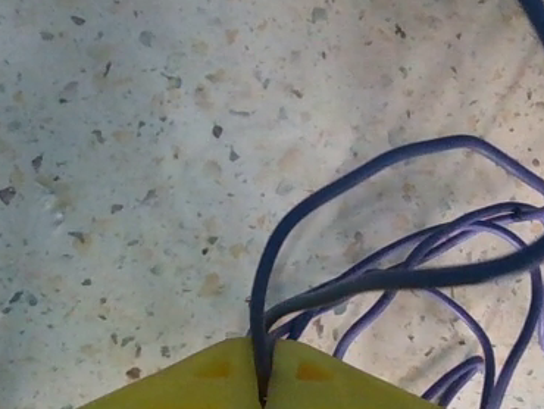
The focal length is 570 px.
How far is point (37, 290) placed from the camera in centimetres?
9.6

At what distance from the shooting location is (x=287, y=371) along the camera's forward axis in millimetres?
81

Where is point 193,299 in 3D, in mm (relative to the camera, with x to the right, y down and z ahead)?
(-14, 17, 105)

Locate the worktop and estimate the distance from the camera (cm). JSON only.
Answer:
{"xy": [5, 106], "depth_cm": 9.0}

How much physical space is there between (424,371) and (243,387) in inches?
2.36

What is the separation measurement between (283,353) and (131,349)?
0.103 ft

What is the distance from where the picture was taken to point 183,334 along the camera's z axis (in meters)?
0.105

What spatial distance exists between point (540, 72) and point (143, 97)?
0.084 metres

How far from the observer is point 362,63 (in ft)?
0.355

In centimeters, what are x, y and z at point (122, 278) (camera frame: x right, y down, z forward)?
(-2.6, 1.3, 10.0)

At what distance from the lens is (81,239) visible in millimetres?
97

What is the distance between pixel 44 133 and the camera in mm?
92

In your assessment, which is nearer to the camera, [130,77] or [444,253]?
[130,77]

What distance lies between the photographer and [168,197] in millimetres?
100

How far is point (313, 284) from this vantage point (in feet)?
0.367

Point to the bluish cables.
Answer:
(432, 253)

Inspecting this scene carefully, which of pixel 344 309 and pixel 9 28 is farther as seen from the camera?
pixel 344 309

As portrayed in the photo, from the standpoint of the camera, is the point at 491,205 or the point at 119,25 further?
the point at 491,205
